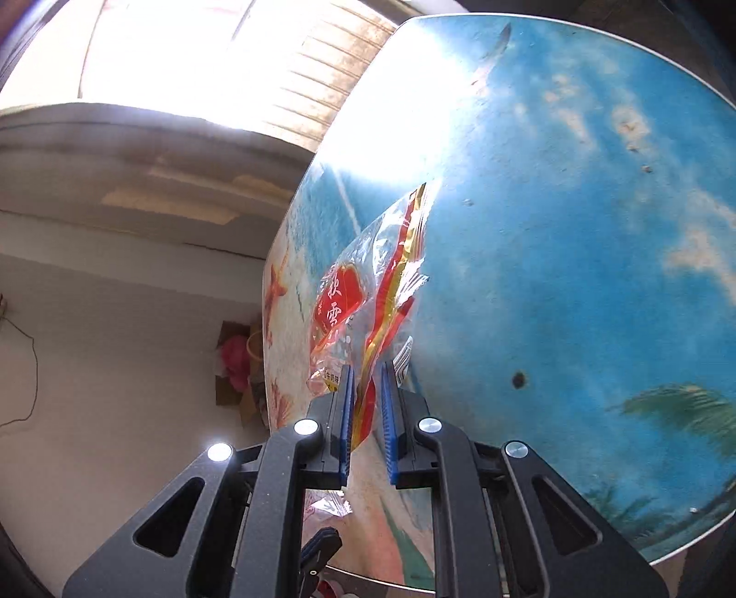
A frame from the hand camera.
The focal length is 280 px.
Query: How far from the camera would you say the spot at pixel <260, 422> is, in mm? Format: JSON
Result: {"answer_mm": 1415}
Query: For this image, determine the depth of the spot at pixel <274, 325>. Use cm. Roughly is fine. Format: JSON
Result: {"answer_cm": 49}
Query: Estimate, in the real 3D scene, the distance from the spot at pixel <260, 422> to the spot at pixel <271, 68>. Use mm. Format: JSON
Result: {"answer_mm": 2295}
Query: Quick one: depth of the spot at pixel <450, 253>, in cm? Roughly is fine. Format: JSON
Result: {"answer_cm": 17}
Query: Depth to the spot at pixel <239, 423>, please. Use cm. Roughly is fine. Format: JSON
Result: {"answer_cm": 138}
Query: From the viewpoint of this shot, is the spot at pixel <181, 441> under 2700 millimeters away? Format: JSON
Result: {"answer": true}
